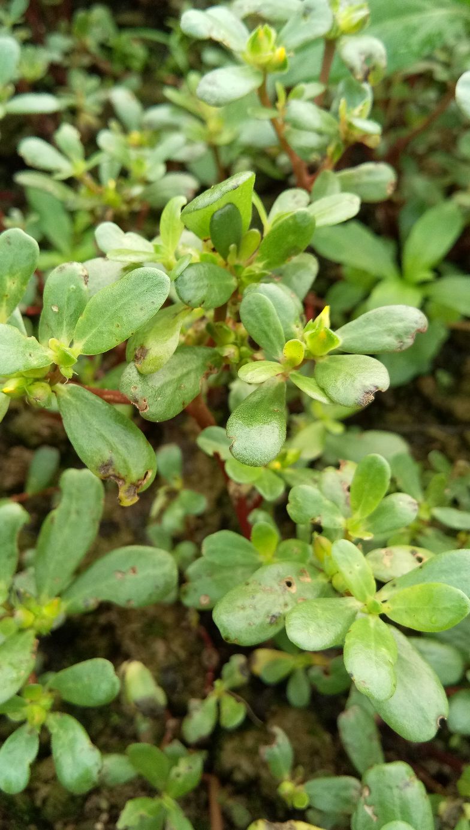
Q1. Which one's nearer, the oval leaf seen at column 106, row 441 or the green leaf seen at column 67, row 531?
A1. the oval leaf

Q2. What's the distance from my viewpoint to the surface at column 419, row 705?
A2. 15.1 cm

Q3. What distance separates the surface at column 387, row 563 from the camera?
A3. 17.0 cm

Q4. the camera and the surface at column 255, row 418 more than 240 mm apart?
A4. no

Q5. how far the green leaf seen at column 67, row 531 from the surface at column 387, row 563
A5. 7.2 cm

